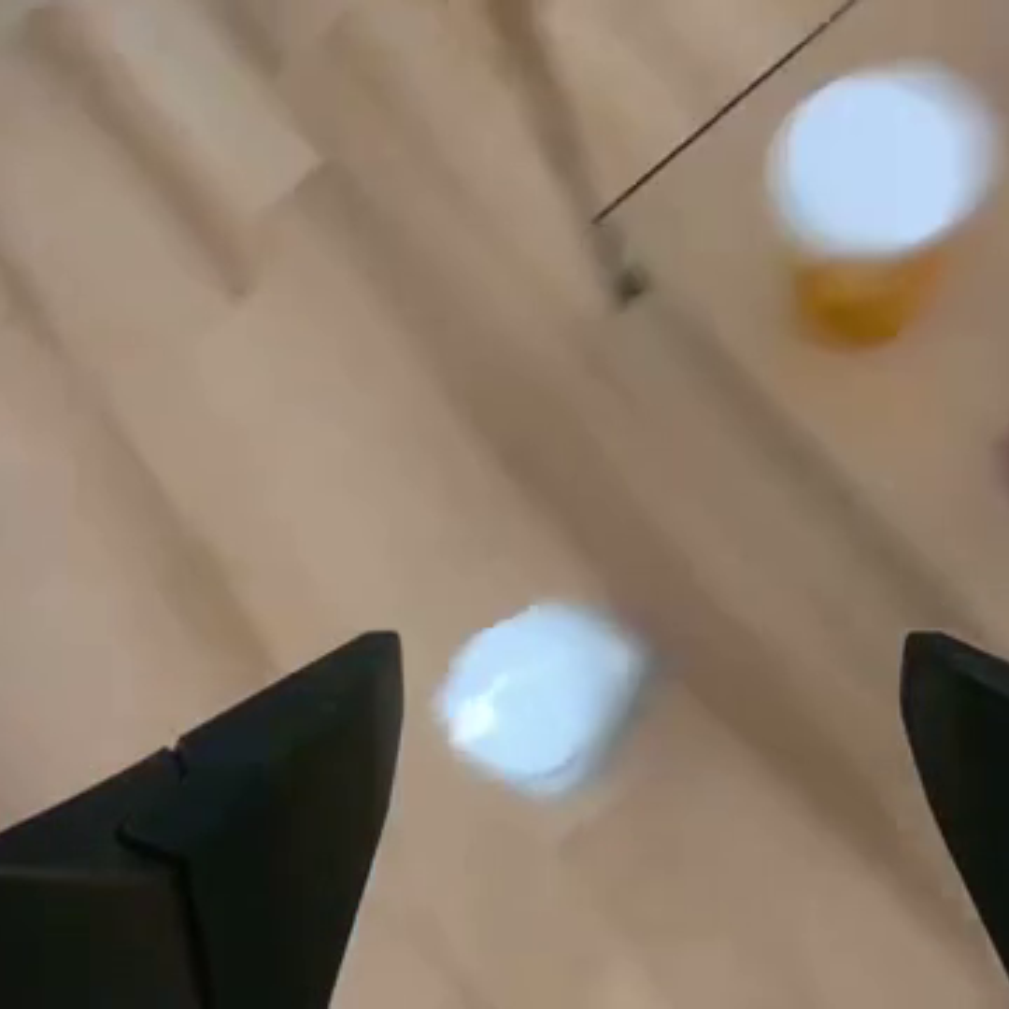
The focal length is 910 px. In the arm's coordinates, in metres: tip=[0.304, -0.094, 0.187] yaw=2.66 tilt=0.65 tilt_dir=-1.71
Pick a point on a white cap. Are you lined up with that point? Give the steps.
White cap: pixel (884, 141)
Where the gripper would land if it went straight down: (756, 715)
Gap right in the image ≈ 0.040 m
Gap up in the image ≈ 0.121 m
Image right, in the arm's axes = (cos(yaw), sin(yaw)) = (cos(2.66), sin(2.66)) = (-0.886, 0.463)
Image up, in the arm's axes = (-sin(yaw), cos(yaw)) = (-0.463, -0.886)
Move = gap right × image right + gap up × image up = 0.040 × (-0.886, 0.463) + 0.121 × (-0.463, -0.886) = (-0.091, -0.089) m
New position = tip + move = (0.304, -0.094) + (-0.091, -0.089) = (0.213, -0.183) m
Length of the move = √((-0.091)² + (-0.089)²) = 0.127 m
Lined up (within 0.02 m)? 0.127 ≥ 0.02, so no
